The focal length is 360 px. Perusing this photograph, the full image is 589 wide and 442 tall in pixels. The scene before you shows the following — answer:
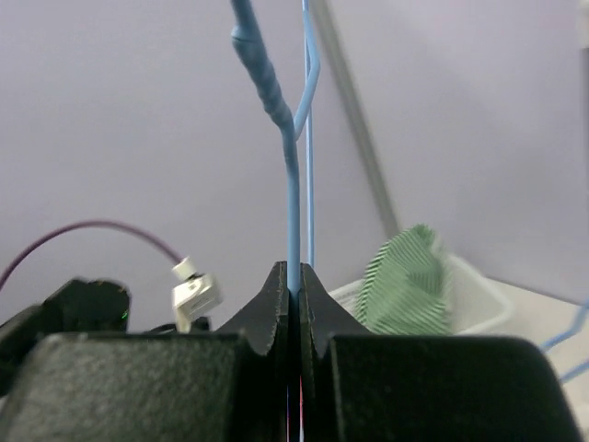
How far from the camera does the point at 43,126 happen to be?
62.1 cm

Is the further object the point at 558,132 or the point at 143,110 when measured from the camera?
the point at 143,110

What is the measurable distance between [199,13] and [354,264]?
0.691 m

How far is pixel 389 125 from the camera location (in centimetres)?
82.9

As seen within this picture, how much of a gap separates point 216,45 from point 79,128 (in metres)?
0.310

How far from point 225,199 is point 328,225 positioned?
27.8cm

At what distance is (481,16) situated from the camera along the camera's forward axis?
1.784 ft

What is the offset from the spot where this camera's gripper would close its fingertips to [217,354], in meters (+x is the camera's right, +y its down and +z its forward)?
(-0.006, -0.008, -0.116)

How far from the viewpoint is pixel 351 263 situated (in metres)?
0.980

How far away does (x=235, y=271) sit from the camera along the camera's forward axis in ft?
2.714

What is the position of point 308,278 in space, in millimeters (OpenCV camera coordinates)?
(4, 18, 122)

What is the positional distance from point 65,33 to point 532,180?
83.9 cm

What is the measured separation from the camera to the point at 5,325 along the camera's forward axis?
1.110ft

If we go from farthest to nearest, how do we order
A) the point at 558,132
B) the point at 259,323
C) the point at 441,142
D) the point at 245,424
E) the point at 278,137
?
1. the point at 278,137
2. the point at 441,142
3. the point at 558,132
4. the point at 259,323
5. the point at 245,424

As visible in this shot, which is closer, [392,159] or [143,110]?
[143,110]

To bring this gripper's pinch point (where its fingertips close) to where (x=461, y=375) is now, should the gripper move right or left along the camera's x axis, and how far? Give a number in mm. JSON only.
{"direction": "right", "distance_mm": 16}

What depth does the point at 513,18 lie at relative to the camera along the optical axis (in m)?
0.510

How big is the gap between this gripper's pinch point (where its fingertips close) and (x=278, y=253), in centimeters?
72.5

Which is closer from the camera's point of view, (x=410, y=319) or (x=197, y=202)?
(x=410, y=319)

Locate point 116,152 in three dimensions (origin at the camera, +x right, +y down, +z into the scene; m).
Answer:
(-0.344, -0.137, 0.678)

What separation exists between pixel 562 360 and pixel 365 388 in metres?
0.706

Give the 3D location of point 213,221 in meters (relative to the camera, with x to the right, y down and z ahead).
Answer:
(-0.185, -0.008, 0.785)

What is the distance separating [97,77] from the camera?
0.644 m

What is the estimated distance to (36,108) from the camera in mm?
612

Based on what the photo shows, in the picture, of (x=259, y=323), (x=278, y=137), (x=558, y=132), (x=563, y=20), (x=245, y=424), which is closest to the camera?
(x=245, y=424)

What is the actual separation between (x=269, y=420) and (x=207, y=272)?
2.512ft

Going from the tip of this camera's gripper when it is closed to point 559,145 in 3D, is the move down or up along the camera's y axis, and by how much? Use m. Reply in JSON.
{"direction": "up", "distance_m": 0.140}
